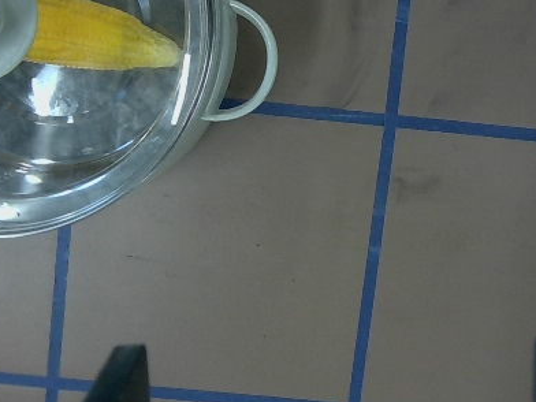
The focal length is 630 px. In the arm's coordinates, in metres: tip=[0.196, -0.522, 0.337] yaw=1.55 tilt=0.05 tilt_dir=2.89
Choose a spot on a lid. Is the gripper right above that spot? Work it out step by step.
Lid: at (95, 107)
Spot straight below the gripper: (301, 176)
Gap right in the image ≈ -0.143 m
Gap up in the image ≈ 0.058 m
Image right, in the arm's axes = (cos(yaw), sin(yaw)) = (cos(1.55), sin(1.55)) = (0.021, 1.000)
Image up, in the arm's axes = (-sin(yaw), cos(yaw)) = (-1.000, 0.021)
Move = gap right * image right + gap up * image up = -0.143 * (0.021, 1.000) + 0.058 * (-1.000, 0.021) = (-0.061, -0.142) m
Target = tip + move = (0.196, -0.522) + (-0.061, -0.142) = (0.135, -0.664) m
Length of the move = sqrt((-0.061)^2 + (-0.142)^2) = 0.155 m
Lined up (within 0.02 m)? 0.155 >= 0.02, so no
